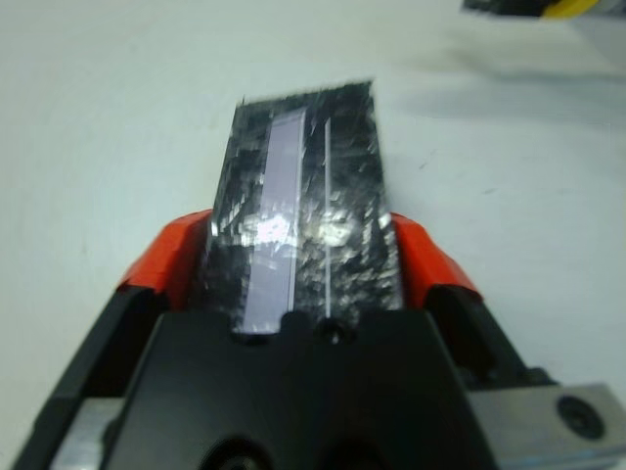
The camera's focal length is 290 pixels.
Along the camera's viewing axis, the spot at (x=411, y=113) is 0.163 metres out.
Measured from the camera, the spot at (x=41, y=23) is 0.257 metres away.
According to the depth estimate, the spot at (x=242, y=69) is 0.196 metres from the camera.
